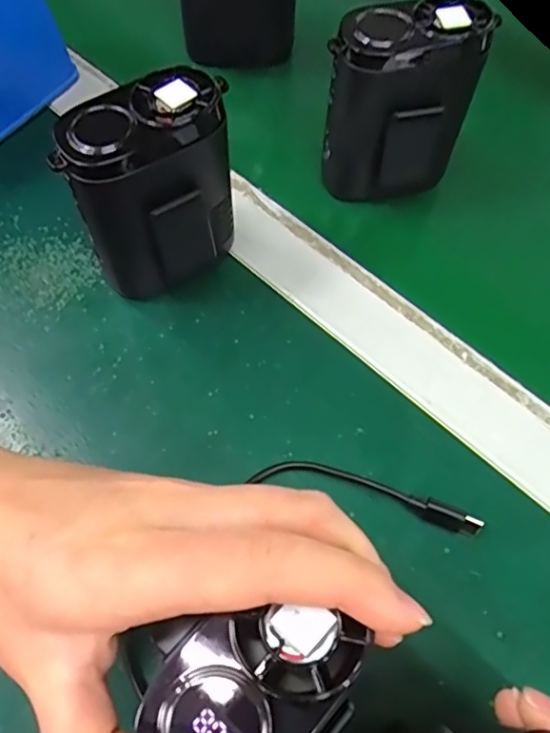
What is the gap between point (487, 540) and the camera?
0.23 meters

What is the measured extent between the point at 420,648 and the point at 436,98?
0.781ft

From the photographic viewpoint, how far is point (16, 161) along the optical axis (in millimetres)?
334

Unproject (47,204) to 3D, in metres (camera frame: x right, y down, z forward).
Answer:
(-0.122, -0.086, 0.314)

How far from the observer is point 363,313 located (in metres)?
0.28

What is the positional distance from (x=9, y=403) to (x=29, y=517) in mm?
118

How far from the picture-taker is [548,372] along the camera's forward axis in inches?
24.75

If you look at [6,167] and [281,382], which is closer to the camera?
[281,382]

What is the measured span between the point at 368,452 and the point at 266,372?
5.9 cm

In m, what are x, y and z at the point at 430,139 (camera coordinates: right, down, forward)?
(0.077, -0.111, 0.304)

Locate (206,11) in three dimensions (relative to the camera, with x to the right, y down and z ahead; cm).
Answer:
(-4.1, -20.9, 36.6)

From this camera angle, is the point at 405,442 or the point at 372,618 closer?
the point at 372,618

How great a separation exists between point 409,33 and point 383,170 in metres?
0.06

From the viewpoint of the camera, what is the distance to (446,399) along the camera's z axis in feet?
0.85

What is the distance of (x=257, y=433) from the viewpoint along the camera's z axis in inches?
9.95

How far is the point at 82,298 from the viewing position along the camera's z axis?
0.944 ft

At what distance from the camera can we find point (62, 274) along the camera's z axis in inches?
11.60

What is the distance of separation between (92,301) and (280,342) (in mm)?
96

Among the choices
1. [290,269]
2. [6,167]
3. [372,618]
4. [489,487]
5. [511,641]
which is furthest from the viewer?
[6,167]

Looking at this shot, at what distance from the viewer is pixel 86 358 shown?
0.877ft

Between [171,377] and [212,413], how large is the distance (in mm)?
27

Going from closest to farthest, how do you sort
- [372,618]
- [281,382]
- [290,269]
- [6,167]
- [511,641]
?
[372,618] → [511,641] → [281,382] → [290,269] → [6,167]

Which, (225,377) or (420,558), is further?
(225,377)
